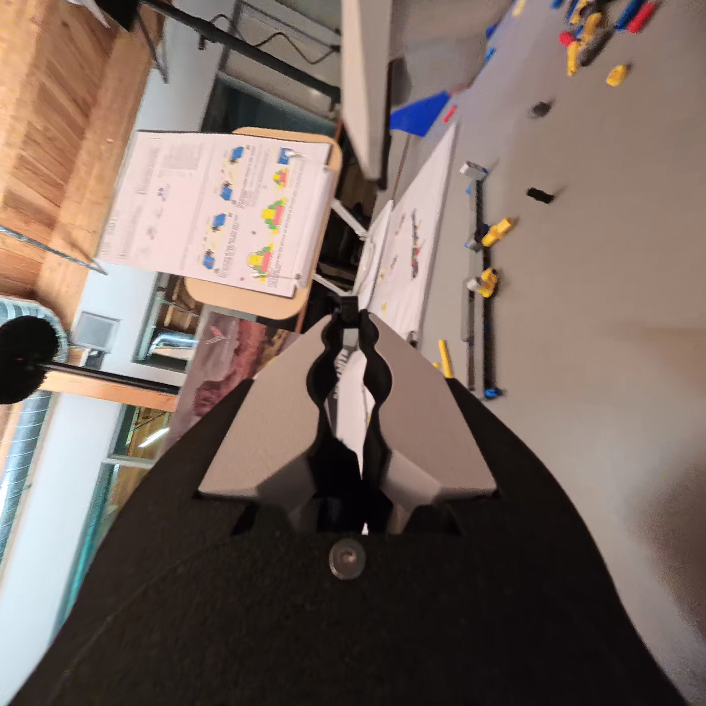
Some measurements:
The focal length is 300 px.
Query: Checking: how far is the point at (159, 372) from my camera right now (cm)?
Result: The distance from the camera to the point at (159, 372) is 356.8cm.
Query: Estimate how far the point at (562, 211) lies from the point at (159, 372) in the physical scene. Use cm.
Result: The distance separating the point at (159, 372) and the point at (562, 211) is roughly 420.0cm.
Query: Depth of the point at (279, 146) from the viewer (cm)?
Result: Along the camera's viewing axis, the point at (279, 146) is 53.9cm out.
Query: Which is further into the scene, the point at (166, 124) or the point at (562, 211)?
Result: Out of the point at (166, 124) and the point at (562, 211), the one further from the camera is the point at (166, 124).
Query: how far is the point at (627, 360) from the point at (279, 146) in real life
Use cm.
Result: Going straight from the point at (279, 146) to the point at (627, 360) covers 61.7cm.
Query: Not the pixel distance, the real one: how far is the point at (448, 362) from the point at (166, 124) (cm)?
Result: The Euclidean distance from the point at (448, 362) to the point at (166, 124) measures 488.8cm.
